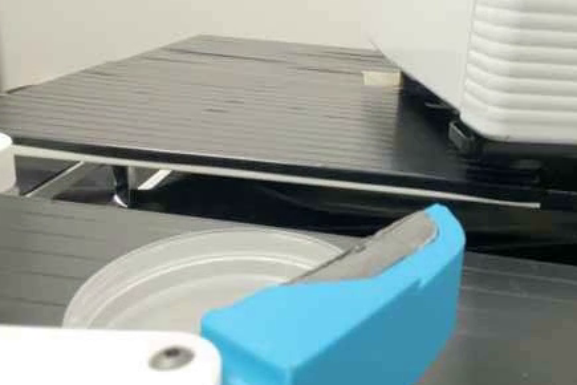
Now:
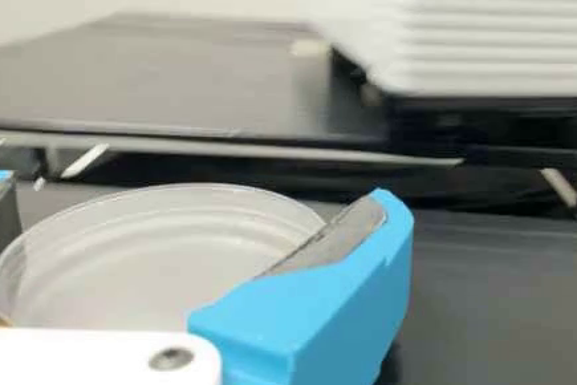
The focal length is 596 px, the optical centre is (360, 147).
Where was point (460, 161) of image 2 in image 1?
[537, 205]
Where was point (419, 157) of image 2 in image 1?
[498, 198]
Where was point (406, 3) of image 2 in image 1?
[501, 51]
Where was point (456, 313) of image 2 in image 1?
[558, 371]
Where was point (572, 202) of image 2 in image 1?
out of view
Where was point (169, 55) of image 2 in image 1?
[246, 82]
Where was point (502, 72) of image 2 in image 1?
out of view
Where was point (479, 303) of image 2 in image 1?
out of view
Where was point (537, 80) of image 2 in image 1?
out of view
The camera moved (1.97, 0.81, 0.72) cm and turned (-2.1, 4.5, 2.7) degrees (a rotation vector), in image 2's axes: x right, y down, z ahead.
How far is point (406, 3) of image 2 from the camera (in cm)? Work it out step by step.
In image 1: (501, 51)
Lens distortion: small
Without the rotation = (501, 51) rotated by (2.1, -4.5, -2.7) degrees = (448, 25)
Parallax in x = 448 − 406 = 42 px
Pixels from centre = 448 − 360 = 88 px
Depth = (focal length × move right − pixels from centre × move ahead) / parallax = (596 × 1.97 − 88 × 0.72) / 42 = (1174.12 − 63.36) / 42 = 1110.76 / 42 = 26.4 cm
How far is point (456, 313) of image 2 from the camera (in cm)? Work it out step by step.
In image 1: (558, 371)
Lens distortion: small
Without the rotation = (558, 371) rotated by (2.1, -4.5, -2.7) degrees = (515, 333)
Parallax in x = 515 − 456 = 59 px
Pixels from centre = 515 − 360 = 155 px
Depth = (focal length × move right − pixels from centre × move ahead) / parallax = (596 × 1.97 − 155 × 0.72) / 59 = (1174.12 − 111.6) / 59 = 1062.52 / 59 = 18.0 cm
